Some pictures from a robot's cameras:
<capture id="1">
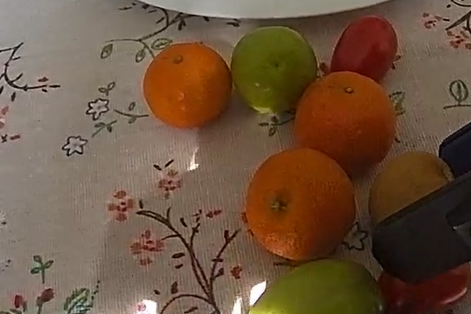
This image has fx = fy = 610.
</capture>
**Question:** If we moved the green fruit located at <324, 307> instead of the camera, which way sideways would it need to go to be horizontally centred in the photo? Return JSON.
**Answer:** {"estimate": "left"}

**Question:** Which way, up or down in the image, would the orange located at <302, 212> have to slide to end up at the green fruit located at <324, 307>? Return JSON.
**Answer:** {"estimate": "down"}

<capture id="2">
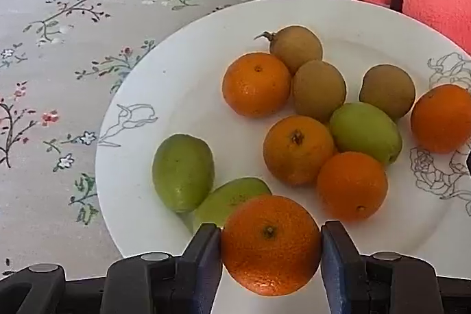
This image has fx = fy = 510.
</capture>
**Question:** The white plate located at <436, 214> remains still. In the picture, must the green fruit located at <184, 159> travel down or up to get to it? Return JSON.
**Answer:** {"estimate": "down"}

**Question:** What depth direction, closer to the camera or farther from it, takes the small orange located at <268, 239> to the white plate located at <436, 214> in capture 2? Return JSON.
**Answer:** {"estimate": "farther"}

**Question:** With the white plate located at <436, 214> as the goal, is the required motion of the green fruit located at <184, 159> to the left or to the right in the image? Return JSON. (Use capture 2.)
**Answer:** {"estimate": "right"}

